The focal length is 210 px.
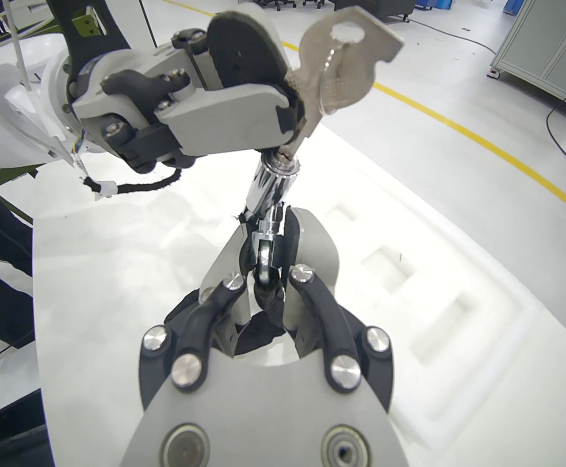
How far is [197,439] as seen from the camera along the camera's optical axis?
4.6 cm

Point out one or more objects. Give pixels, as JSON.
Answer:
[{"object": "silver key", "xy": [340, 66]}]

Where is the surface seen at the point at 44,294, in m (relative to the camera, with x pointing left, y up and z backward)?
(0.344, -0.100, -0.295)

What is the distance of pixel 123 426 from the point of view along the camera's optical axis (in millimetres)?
213

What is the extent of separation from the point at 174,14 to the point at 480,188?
4808mm

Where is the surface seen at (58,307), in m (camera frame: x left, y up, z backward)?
(0.310, -0.114, -0.285)

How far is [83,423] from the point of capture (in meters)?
0.214

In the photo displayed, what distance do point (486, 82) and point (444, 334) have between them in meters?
2.909

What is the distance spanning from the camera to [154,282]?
0.980ft

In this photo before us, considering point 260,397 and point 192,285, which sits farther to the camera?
point 192,285

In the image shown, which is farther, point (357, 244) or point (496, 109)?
point (496, 109)

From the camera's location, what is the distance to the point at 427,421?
17.1 centimetres

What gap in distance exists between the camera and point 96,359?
0.250 meters

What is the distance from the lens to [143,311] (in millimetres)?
278

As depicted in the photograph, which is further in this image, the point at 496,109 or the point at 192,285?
the point at 496,109

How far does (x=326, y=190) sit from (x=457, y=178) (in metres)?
1.319

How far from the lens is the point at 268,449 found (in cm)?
4.5

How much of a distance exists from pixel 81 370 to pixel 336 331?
342 millimetres
